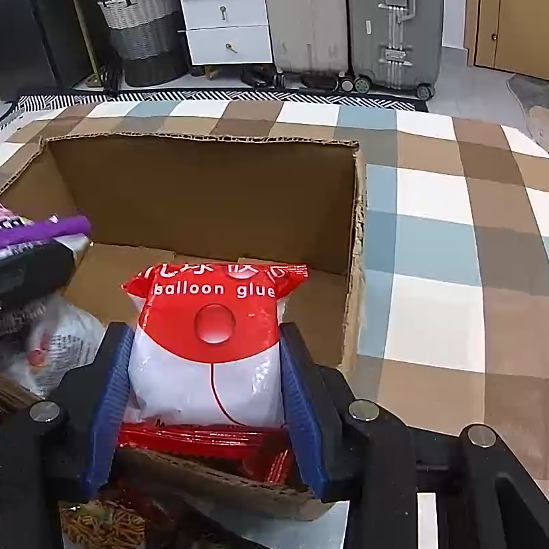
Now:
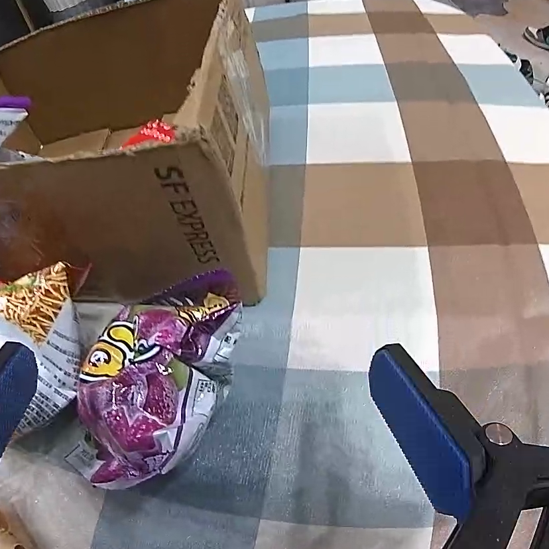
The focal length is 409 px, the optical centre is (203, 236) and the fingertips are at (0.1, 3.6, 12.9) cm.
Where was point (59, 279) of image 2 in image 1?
[136, 529]
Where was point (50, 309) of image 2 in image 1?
[123, 548]
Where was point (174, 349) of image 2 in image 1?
out of view
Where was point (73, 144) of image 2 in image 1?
[129, 263]
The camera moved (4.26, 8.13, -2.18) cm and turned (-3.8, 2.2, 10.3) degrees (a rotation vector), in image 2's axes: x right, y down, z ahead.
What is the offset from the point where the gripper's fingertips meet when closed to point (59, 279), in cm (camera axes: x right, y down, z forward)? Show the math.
Match in image 1: (136, 529)
Lens distortion: too large to triangulate
Estimated depth ≈ 14.2 cm
Right of the camera ≈ -5.2 cm
Down from the camera ≈ 1.6 cm
From the fingertips = (right, down, depth) - fingertips = (-5.2, 1.6, 14.2) - (0.1, 3.6, 12.9) = (-5.3, -2.0, 1.3) cm
Would closing now pinch that exact spot? no
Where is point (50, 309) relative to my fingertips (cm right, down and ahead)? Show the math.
Match in image 1: (123, 548)
Lens distortion: too large to triangulate
Estimated depth ≈ 14.1 cm
Right of the camera ≈ -5.6 cm
Down from the camera ≈ 2.7 cm
From the fingertips = (right, down, depth) - fingertips = (-5.6, 2.7, 14.1) - (0.1, 3.6, 12.9) = (-5.7, -0.9, 1.2) cm
Would closing now pinch that exact spot? no
